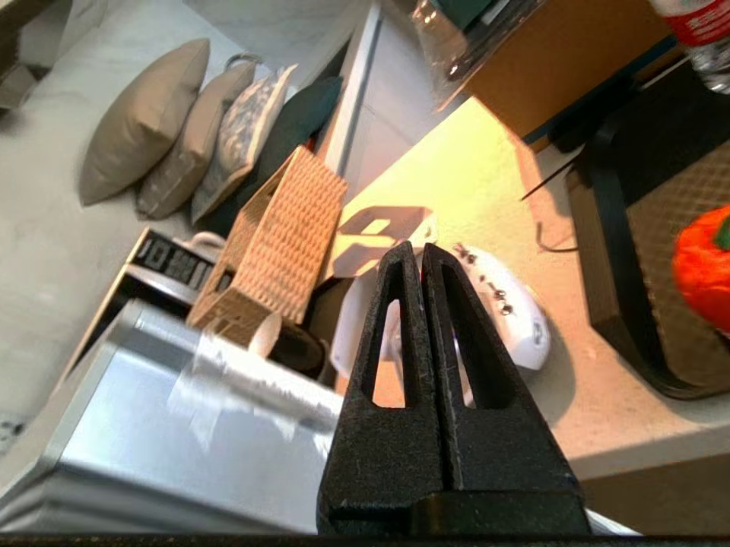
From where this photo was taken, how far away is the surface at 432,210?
approx. 73.8 centimetres
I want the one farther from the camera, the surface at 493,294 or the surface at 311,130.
the surface at 311,130
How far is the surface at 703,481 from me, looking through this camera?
approx. 99.6 centimetres
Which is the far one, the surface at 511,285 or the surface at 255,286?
the surface at 255,286
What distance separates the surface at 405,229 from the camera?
approx. 76.5 centimetres
